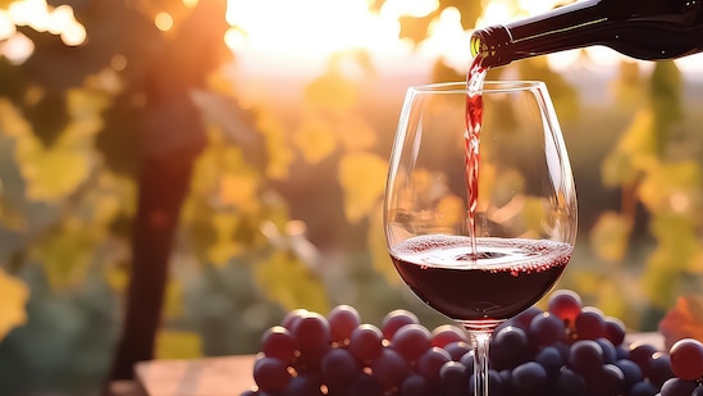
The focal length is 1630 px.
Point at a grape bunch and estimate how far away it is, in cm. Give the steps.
Pixel: (441, 371)
Edge pixels: (256, 374), (667, 367)
Apparent size = √((667 - 256)² + (374 - 367)²) = 411 px
True size ≈ 23.6 cm
Distance from the camera = focal length × true size / apparent size = 1630 × 23.6 / 411 = 93.6 cm
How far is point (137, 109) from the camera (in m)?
1.186
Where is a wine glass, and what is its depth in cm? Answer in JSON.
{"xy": [480, 246], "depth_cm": 81.7}
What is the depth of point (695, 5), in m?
0.876
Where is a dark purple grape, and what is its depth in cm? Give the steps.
Pixel: (313, 336)
Edge pixels: (311, 312), (314, 360)
Apparent size = √((314 - 311)² + (360 - 312)²) = 48 px
True size ≈ 2.8 cm
Distance from the camera = focal length × true size / apparent size = 1630 × 2.8 / 48 = 95.1 cm
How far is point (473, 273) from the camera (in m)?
0.802
